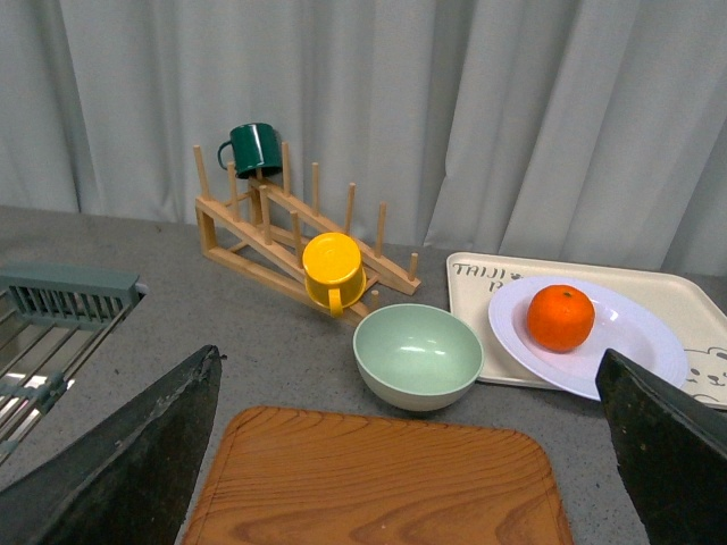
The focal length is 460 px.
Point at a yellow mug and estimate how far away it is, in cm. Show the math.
Pixel: (332, 256)
Edges: (325, 233), (342, 313)
Apparent span = √((342 - 325)² + (313 - 233)²) = 82 px
Real span ≈ 9.4 cm
Distance = focal length × real span / apparent span = 460 × 9.4 / 82 = 52.7 cm
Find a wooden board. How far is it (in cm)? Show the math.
Pixel: (301, 477)
Edges: (209, 475), (552, 475)
Apparent span = 552 - 209 = 343 px
Real span ≈ 30.3 cm
Distance = focal length × real span / apparent span = 460 × 30.3 / 343 = 40.6 cm
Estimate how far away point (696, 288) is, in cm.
69.3
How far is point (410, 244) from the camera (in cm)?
76.7
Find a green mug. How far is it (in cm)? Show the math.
Pixel: (256, 148)
Edges: (246, 125), (251, 173)
Apparent span = √((251 - 246)² + (173 - 125)²) = 48 px
Real span ≈ 7.2 cm
Distance = focal length × real span / apparent span = 460 × 7.2 / 48 = 69.0 cm
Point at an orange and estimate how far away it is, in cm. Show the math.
Pixel: (561, 312)
Edges: (545, 347), (574, 288)
Apparent span = √((574 - 545)² + (347 - 288)²) = 66 px
Real span ≈ 7.8 cm
Distance = focal length × real span / apparent span = 460 × 7.8 / 66 = 54.4 cm
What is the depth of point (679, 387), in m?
0.512
